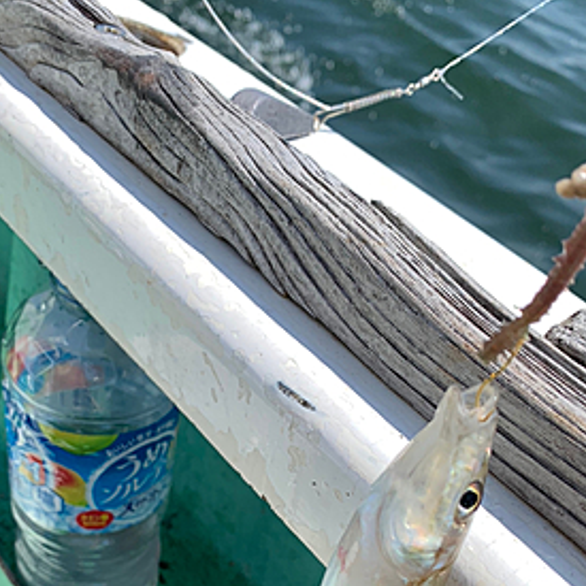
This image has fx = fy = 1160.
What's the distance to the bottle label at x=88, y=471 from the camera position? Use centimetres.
48.4
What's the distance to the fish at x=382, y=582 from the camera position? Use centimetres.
28.9
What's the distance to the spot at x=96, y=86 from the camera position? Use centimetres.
40.7
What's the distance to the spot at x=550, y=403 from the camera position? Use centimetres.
31.8
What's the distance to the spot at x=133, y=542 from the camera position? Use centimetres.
63.1
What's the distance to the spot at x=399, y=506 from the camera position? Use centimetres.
28.0
